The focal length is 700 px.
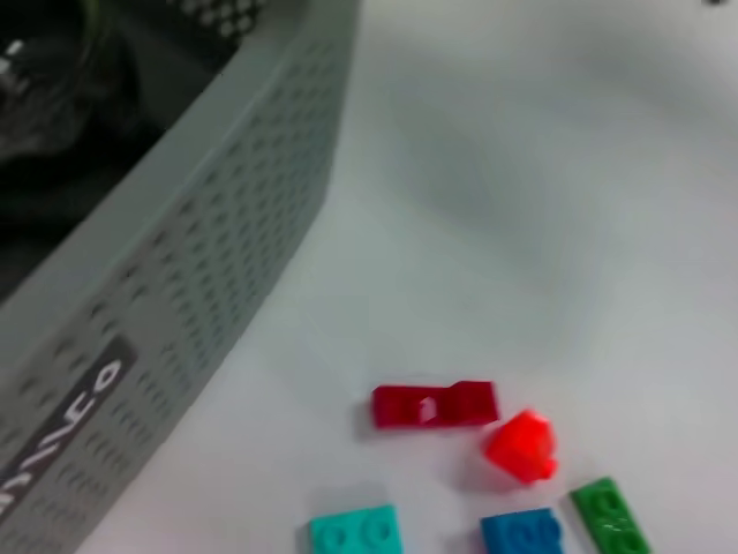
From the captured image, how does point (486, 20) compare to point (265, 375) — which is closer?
point (265, 375)

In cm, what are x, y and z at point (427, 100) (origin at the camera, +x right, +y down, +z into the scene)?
(3.3, -8.9, 34.8)

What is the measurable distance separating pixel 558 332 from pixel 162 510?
6.89 inches

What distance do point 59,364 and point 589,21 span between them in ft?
1.119

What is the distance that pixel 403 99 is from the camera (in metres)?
0.347

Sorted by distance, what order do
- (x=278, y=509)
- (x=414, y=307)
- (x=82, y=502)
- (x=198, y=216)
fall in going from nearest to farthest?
(x=198, y=216)
(x=82, y=502)
(x=278, y=509)
(x=414, y=307)

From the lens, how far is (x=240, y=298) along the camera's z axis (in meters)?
0.243

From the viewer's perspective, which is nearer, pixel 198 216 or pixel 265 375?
pixel 198 216

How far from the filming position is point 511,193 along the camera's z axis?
0.331m

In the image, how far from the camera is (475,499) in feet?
0.888

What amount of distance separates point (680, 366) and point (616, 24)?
0.637 feet

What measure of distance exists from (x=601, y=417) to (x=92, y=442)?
0.199m

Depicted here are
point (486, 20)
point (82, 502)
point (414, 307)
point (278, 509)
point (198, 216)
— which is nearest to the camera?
point (198, 216)

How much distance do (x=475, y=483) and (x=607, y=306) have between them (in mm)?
101

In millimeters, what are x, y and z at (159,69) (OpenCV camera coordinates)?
(-91, -96, 319)

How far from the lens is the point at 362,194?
0.321 meters

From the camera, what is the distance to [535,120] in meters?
0.351

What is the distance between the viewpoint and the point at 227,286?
222mm

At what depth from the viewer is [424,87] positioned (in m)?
0.352

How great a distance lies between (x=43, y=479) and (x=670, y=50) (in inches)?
14.39

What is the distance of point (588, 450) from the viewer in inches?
11.19

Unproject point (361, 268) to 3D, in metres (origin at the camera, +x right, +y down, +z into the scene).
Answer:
(0.000, -0.006, 0.306)

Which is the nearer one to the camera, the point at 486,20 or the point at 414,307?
the point at 414,307
